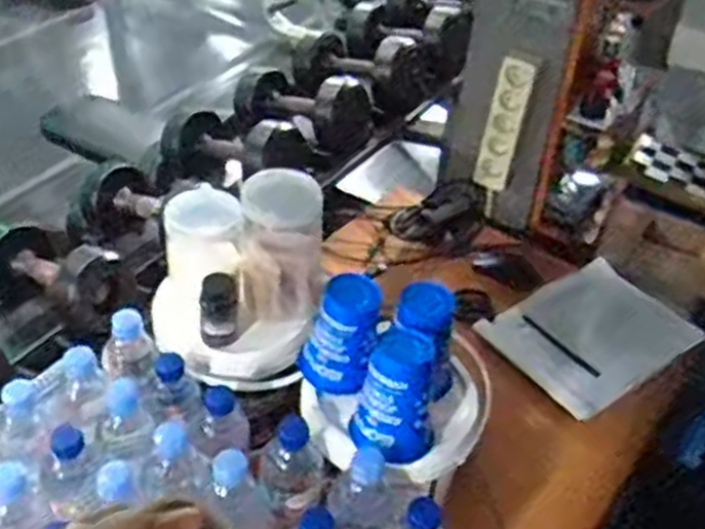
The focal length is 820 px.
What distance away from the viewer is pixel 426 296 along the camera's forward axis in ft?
2.903

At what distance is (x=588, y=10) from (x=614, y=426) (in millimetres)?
691

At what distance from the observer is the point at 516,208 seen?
1611mm

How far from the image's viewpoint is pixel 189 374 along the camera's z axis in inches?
37.74

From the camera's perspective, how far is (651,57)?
92.58 inches

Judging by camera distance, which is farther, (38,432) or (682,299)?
(682,299)

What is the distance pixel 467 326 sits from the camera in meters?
1.340

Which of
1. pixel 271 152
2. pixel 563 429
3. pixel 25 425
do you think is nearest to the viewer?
pixel 25 425

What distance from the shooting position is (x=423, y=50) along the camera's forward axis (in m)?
1.992

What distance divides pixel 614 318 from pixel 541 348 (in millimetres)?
242

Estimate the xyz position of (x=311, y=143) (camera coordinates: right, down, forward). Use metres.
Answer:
(-0.086, -0.251, 1.693)

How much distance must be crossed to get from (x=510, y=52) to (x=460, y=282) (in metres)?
0.421

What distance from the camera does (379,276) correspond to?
1530 millimetres

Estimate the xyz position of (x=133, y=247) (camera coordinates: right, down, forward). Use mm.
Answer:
(-388, -31, 1432)

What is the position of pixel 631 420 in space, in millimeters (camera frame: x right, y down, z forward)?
(405, 227, 1243)

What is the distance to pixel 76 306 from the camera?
3.729 feet

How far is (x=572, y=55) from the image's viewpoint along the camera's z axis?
144.1 cm

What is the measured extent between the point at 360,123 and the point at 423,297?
0.924 m

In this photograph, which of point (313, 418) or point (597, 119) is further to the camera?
point (597, 119)

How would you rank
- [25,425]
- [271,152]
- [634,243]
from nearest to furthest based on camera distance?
1. [25,425]
2. [271,152]
3. [634,243]

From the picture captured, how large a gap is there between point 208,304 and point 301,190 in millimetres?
172

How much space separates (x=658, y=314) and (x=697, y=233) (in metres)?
0.827

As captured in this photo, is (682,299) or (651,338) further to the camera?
(682,299)
